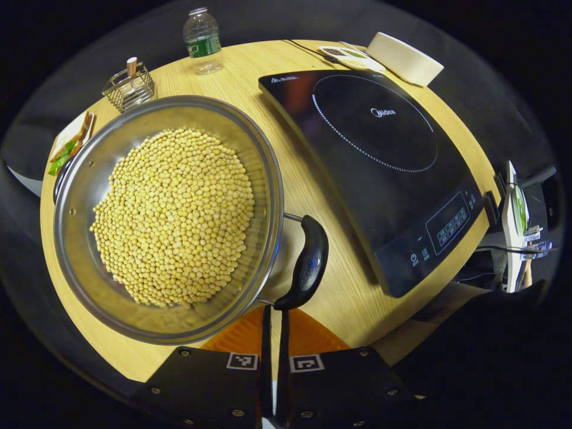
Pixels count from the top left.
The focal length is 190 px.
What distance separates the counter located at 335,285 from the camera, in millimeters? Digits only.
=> 168
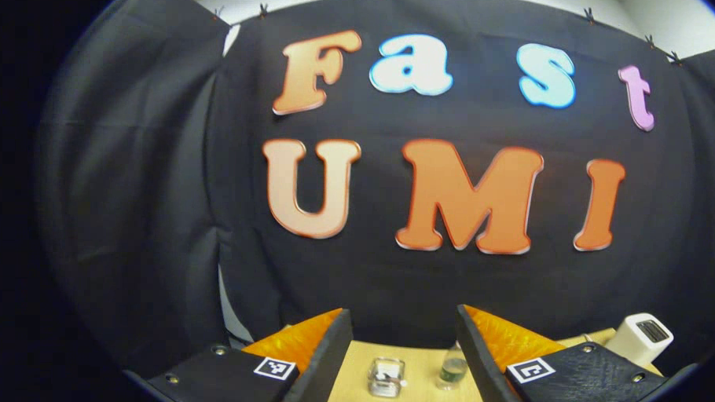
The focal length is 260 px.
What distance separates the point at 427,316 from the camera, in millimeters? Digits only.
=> 607
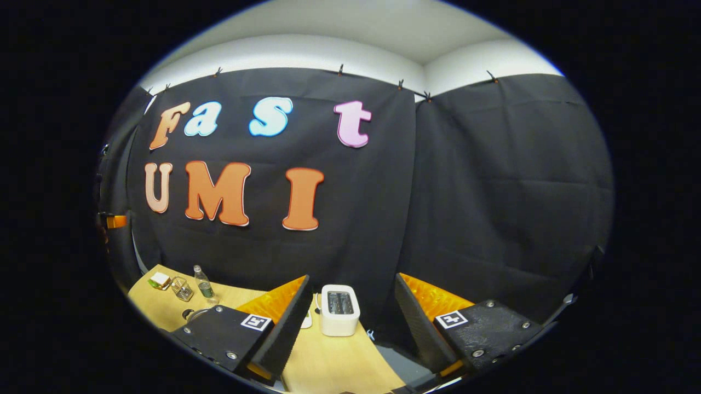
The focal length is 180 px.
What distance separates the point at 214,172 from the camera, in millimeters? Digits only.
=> 571
